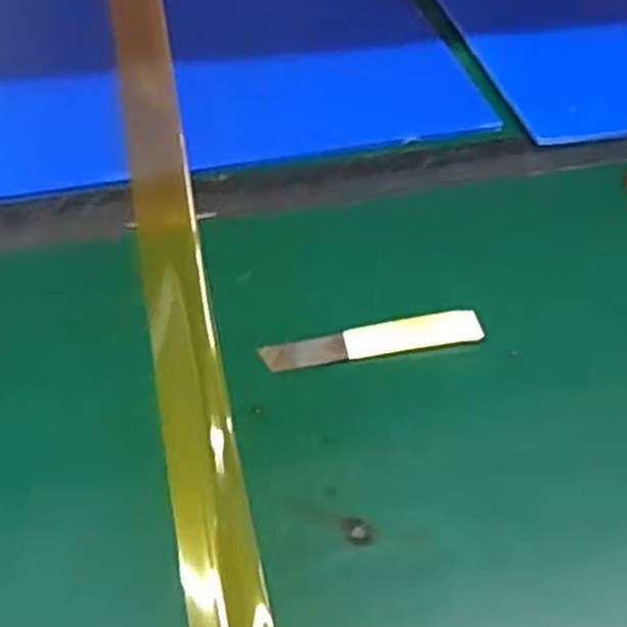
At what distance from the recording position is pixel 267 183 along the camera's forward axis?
543mm

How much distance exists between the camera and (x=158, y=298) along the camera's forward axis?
0.353 metres

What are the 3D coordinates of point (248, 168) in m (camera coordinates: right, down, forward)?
(-0.044, -0.101, 0.559)

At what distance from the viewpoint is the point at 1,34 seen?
0.826 meters

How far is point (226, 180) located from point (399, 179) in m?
0.116

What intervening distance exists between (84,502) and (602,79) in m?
0.821

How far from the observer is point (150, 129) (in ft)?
1.324

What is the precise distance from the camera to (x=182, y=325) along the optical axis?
343mm

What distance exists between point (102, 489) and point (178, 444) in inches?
4.93

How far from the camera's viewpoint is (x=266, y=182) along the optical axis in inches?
21.44

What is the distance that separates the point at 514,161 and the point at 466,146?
0.037 m

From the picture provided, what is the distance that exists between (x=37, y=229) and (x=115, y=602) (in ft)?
0.773

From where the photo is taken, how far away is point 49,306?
487 mm

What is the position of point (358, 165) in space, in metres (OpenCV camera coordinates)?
(0.032, -0.105, 0.566)

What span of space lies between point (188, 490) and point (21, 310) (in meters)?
0.223

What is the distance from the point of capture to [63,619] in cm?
38.4

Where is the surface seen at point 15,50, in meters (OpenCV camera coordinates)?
(-0.303, -0.271, 0.838)

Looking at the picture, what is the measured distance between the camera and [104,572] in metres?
0.399
